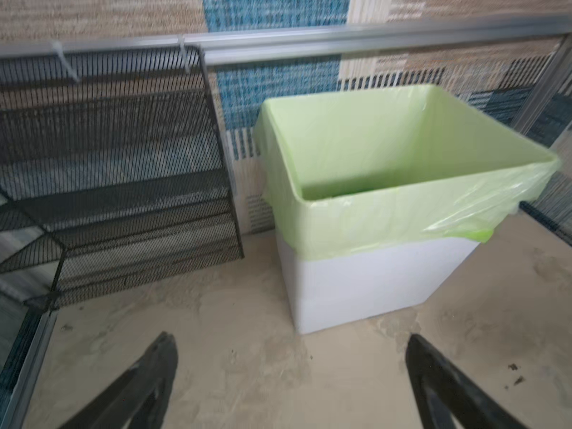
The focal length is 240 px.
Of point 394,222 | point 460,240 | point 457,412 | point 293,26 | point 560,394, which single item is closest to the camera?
point 457,412

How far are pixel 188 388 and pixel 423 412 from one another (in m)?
0.413

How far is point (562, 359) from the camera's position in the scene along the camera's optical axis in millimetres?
405

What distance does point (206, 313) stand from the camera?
0.467 meters

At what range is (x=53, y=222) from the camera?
1.397 ft

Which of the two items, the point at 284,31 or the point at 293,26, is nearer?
the point at 284,31

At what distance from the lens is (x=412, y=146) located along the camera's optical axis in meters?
0.433

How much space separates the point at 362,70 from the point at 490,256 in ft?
1.576

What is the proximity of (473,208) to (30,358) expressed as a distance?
2.447 ft

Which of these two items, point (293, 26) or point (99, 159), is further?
point (99, 159)

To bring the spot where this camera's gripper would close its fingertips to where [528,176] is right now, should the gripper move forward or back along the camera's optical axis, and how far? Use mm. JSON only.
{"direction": "forward", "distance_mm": 145}

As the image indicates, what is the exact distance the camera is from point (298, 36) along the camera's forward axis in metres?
0.334

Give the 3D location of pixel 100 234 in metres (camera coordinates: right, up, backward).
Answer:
(-0.356, -0.036, -0.471)

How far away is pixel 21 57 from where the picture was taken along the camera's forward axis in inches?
10.39

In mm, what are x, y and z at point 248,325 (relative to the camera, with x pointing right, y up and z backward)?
(-70, -191, -450)

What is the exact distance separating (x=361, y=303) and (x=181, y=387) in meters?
0.310

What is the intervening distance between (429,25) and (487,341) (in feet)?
1.698

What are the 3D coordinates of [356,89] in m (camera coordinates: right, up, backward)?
(0.136, 0.225, -0.451)

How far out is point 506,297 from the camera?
47.6cm

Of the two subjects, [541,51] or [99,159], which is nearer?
[99,159]

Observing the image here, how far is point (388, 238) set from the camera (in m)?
0.261

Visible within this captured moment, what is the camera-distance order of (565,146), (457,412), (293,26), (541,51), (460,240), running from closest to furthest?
(457,412)
(460,240)
(293,26)
(541,51)
(565,146)

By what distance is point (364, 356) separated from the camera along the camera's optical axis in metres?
0.412

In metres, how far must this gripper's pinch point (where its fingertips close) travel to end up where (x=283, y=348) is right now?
0.369

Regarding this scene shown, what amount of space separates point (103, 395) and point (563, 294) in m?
0.745

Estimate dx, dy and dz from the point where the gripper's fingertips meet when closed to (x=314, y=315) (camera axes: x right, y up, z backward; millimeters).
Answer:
(43, -98, -280)

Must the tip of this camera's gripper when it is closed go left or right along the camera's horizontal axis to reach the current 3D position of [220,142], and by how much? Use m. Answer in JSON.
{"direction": "left", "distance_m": 0.109}
